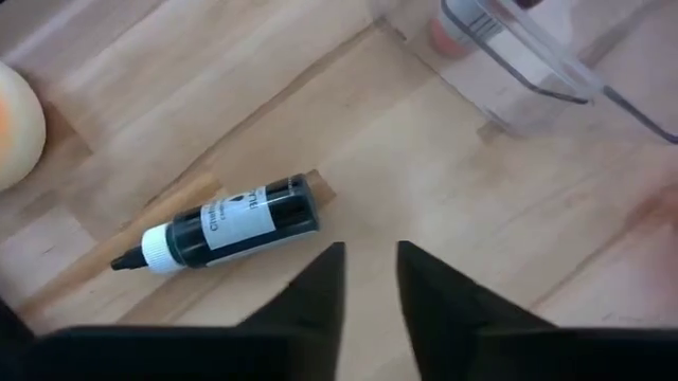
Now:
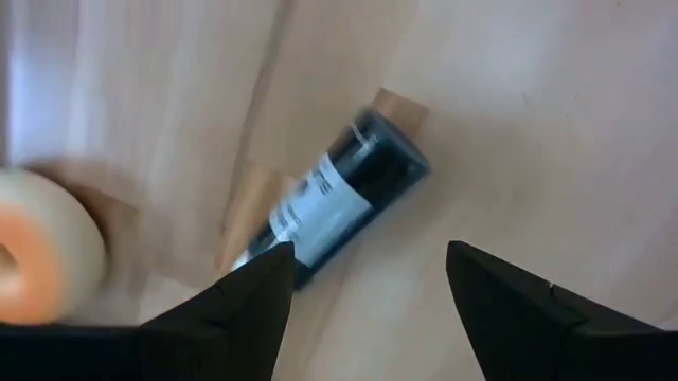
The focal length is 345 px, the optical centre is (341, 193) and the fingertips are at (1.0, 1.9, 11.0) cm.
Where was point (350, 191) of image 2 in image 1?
[268, 214]
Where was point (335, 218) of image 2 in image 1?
[249, 226]
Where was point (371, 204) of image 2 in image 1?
[276, 229]
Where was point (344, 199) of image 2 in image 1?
[261, 218]
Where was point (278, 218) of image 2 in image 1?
[209, 210]
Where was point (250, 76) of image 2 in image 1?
[240, 117]
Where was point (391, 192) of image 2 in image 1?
[291, 228]
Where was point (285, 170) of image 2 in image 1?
[224, 183]
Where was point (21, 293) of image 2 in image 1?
out of view
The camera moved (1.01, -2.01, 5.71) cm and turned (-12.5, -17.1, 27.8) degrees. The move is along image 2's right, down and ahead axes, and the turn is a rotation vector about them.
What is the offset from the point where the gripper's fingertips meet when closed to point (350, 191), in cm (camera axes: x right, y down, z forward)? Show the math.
Match in image 1: (268, 214)
Lens distortion: small
Corrected for the turn = (268, 214) rotated by (12.5, 17.1, -27.8) degrees = (368, 148)
Shift in y = 148 − 191 = -43 px
Pixels from centre = 148 − 193 = -45 px
Depth = (focal length × move down − pixels from centre × move ahead) / shift = (345 × (-2.01) − (-45) × 5.71) / (-43) = (-693.45 − (-256.95)) / (-43) = -436.5 / (-43) = 10.2 cm
Right of the camera = (x − centre x) × depth / focal length = (350 − 341) × 10.2 / 345 = 0.3 cm
Down from the camera = (y − centre y) × depth / focal length = (191 − 193) × 10.2 / 345 = -0.1 cm
From the fingertips = (right, down, depth) − fingertips = (0.3, -0.1, 10.2) − (1.0, 1.9, 11.0) = (-0.7, -2.0, -0.8) cm
Is that point where the fingertips would close? no
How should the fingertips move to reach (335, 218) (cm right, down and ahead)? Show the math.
Match in image 1: (249, 226)
Lens distortion: small
Corrected for the turn = (249, 226) rotated by (12.5, 17.1, -27.8) degrees = (358, 167)
Shift in y = 167 − 218 = -51 px
Pixels from centre = 167 − 193 = -26 px
Depth = (focal length × move down − pixels from centre × move ahead) / shift = (345 × (-2.01) − (-26) × 5.71) / (-51) = (-693.45 − (-148.46)) / (-51) = -544.99 / (-51) = 10.7 cm
Right of the camera = (x − centre x) × depth / focal length = (335 − 341) × 10.7 / 345 = -0.2 cm
Down from the camera = (y − centre y) × depth / focal length = (218 − 193) × 10.7 / 345 = 0.8 cm
From the fingertips = (right, down, depth) − fingertips = (-0.2, 0.8, 10.7) − (1.0, 1.9, 11.0) = (-1.2, -1.1, -0.3) cm
Is that point where the fingertips would close? maybe
